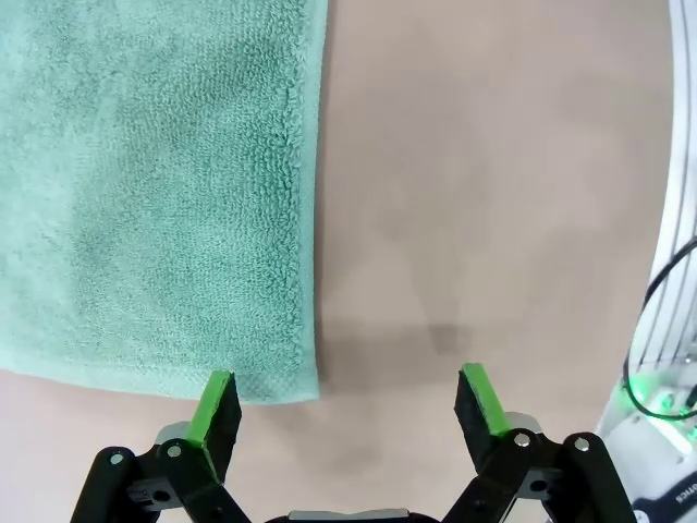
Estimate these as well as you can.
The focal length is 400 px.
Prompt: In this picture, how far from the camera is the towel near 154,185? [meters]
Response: 0.131 metres

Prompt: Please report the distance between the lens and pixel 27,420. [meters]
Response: 0.175 metres

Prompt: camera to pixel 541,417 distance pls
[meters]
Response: 0.169 metres

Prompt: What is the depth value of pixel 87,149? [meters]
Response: 0.125 metres

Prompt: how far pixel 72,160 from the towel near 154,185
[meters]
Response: 0.041 metres

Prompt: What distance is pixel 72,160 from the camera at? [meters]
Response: 0.127 metres

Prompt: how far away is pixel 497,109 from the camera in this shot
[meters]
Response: 0.124 metres

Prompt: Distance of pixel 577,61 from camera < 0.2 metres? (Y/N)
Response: Y

